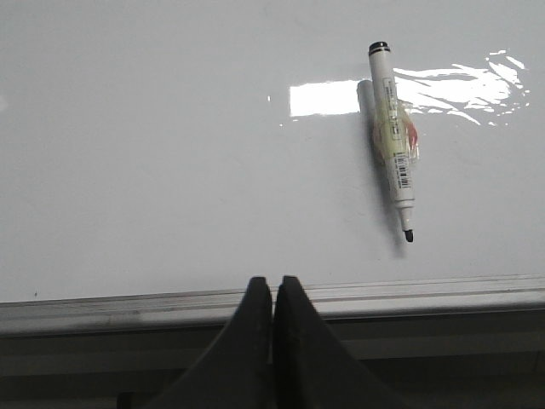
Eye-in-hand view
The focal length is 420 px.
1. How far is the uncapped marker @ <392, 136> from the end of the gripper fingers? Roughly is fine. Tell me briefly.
I estimate 19 centimeters.
